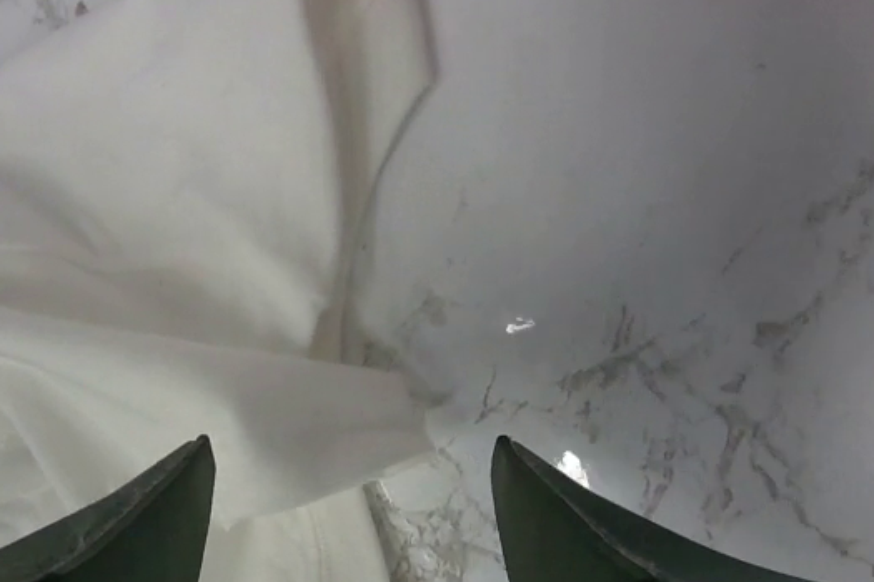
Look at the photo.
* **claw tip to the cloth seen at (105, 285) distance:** 12.3 cm
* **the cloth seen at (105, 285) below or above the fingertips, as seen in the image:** above
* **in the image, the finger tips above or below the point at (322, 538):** above
